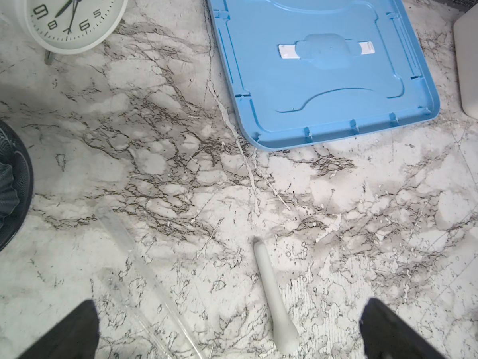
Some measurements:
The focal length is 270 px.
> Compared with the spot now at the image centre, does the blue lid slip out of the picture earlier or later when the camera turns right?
later
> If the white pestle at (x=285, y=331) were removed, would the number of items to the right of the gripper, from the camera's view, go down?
yes
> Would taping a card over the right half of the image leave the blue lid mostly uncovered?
no
